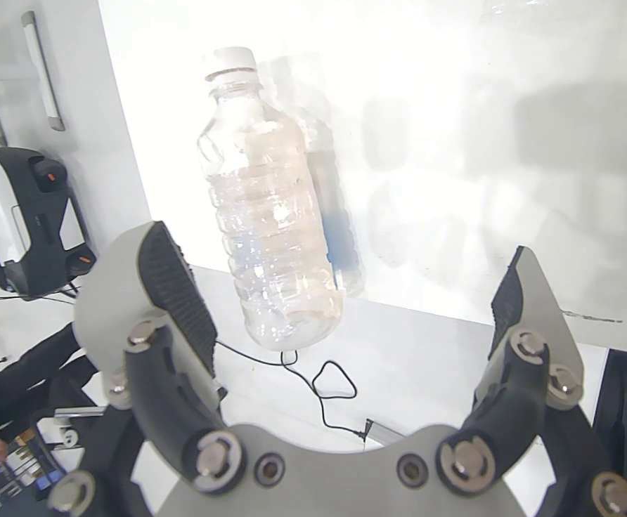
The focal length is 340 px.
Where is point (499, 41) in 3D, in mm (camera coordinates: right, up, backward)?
(89, 104, -144)

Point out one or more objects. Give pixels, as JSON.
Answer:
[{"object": "clear bottle", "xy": [273, 225]}]

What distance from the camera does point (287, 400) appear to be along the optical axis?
1.408m

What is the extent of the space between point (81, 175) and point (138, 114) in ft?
5.156

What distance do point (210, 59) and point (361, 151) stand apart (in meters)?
0.099

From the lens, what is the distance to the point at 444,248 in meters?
0.199

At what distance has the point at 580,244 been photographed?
15.9 cm

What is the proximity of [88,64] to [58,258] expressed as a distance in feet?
2.960

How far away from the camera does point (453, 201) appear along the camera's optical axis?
18.6 cm

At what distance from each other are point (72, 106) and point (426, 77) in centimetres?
172.7

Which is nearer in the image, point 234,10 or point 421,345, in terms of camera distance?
point 234,10

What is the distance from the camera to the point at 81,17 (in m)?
1.182

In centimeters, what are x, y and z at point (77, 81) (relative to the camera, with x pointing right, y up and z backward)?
(-94.3, 70.2, -132.9)

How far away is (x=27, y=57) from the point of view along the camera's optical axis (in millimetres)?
1456

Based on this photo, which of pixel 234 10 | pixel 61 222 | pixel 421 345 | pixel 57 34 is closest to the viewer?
pixel 234 10

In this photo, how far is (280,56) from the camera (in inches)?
8.17

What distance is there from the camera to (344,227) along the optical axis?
0.757 feet

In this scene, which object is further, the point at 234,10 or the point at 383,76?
the point at 234,10
